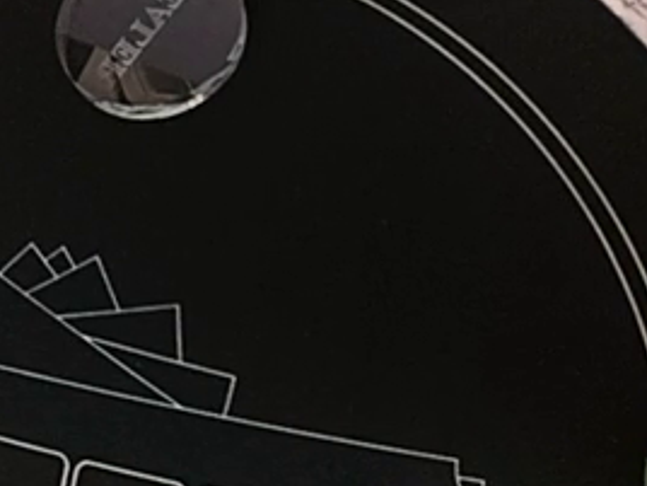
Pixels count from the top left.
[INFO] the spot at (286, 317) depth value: 23.3 cm
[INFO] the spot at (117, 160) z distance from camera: 24.6 cm
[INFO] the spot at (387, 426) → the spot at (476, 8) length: 13.2 cm
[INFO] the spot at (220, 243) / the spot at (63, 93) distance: 7.2 cm
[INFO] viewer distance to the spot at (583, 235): 23.7 cm
